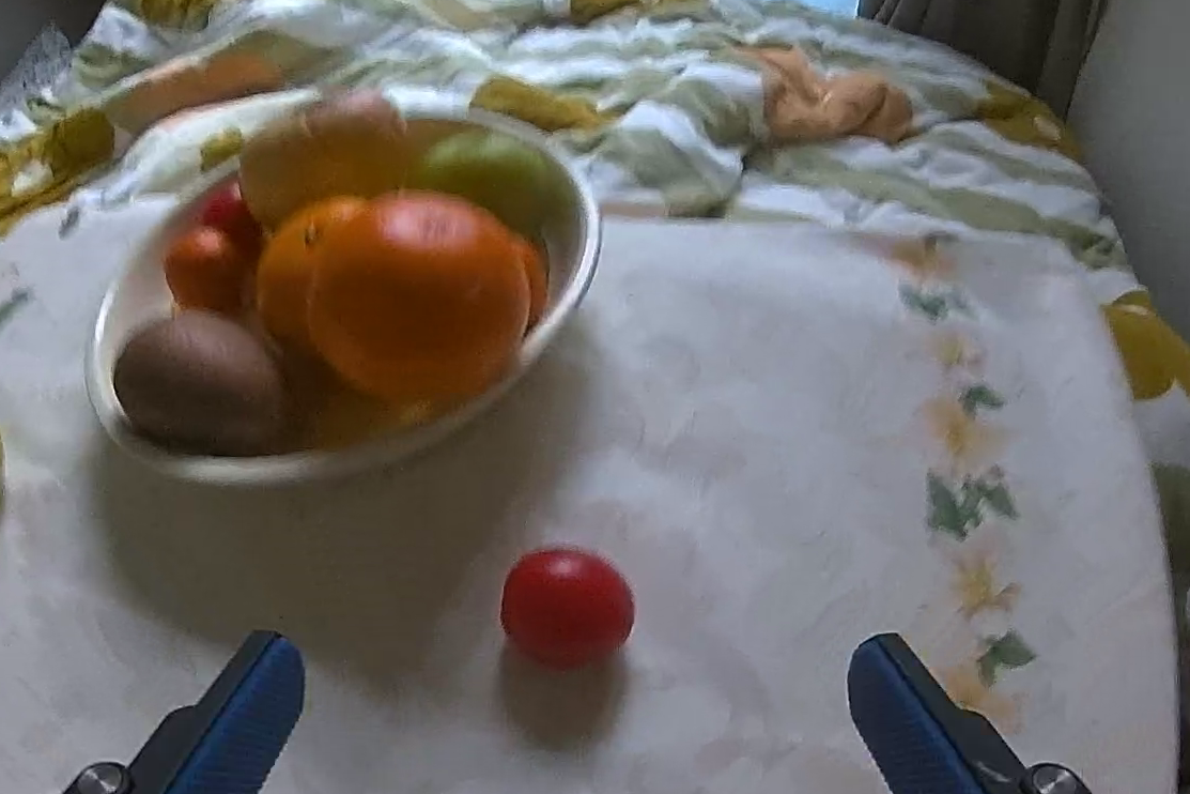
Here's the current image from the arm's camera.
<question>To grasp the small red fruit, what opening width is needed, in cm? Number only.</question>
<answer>3.3</answer>
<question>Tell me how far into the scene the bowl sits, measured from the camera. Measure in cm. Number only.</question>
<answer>20.7</answer>
